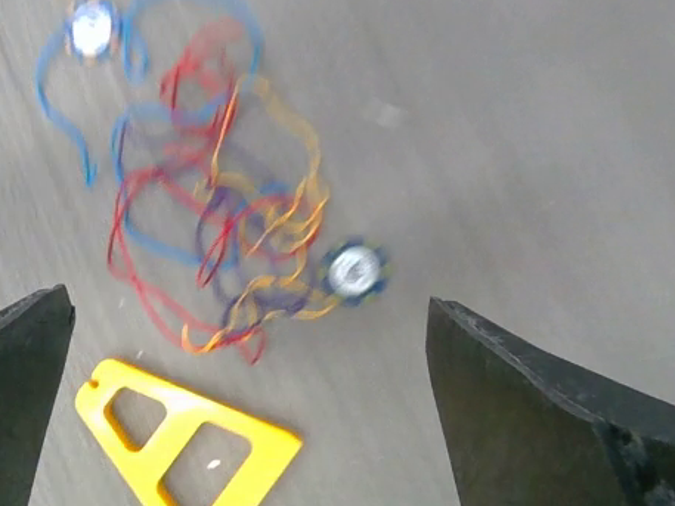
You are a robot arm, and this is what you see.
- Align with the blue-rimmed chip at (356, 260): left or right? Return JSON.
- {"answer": "right"}
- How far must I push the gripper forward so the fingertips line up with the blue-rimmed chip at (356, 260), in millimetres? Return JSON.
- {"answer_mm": 160}
